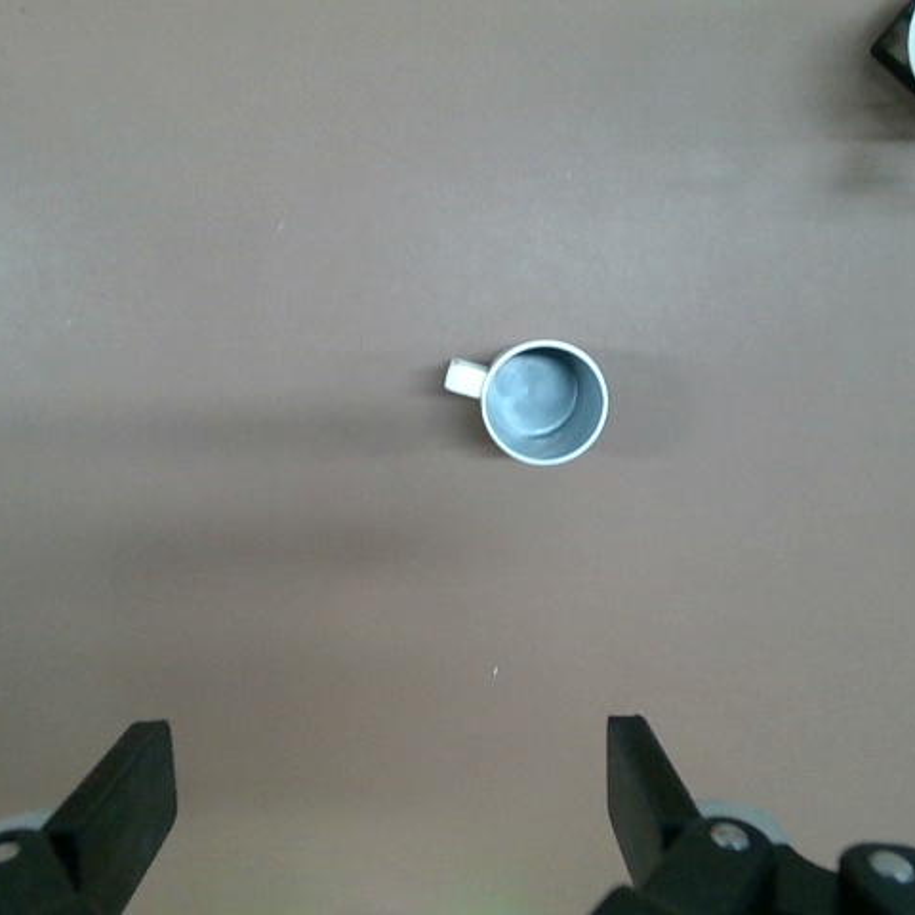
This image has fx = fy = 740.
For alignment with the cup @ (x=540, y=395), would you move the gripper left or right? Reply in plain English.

Measured against the claw, the cup @ (x=540, y=395) lies right.

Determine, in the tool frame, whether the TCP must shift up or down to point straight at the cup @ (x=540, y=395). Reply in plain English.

In gripper coordinates, pointing straight at the cup @ (x=540, y=395) requires the gripper to move up.

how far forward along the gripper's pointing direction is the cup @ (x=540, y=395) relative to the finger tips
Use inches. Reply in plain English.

The cup @ (x=540, y=395) lies ahead of the gripper tips, along the gripper axis, by 16.4 in.

